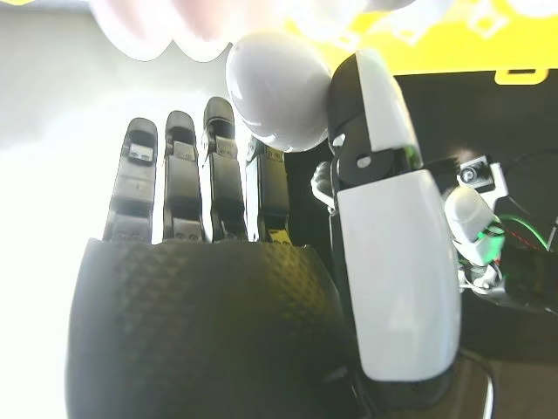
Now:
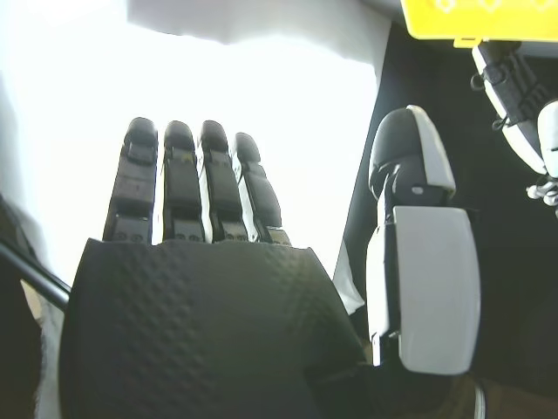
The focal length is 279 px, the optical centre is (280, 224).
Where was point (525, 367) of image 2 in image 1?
[524, 344]
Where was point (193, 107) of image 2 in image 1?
[63, 231]
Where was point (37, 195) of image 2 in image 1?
out of view
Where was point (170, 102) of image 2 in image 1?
[31, 238]
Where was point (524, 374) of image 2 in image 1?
[524, 350]
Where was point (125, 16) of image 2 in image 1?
out of view
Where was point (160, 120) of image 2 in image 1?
[26, 262]
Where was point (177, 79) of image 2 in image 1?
[31, 210]
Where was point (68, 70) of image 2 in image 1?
out of view
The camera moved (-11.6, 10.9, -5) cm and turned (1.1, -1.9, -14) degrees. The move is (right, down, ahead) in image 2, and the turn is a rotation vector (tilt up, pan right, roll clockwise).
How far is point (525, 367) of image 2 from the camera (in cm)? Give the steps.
Same point in image 1: (524, 344)
Lens distortion: too large to triangulate
Depth by eye ≈ 85.3 cm
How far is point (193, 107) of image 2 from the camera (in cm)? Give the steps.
Same point in image 1: (63, 231)
Lens distortion: too large to triangulate
Depth by eye ≈ 35.9 cm
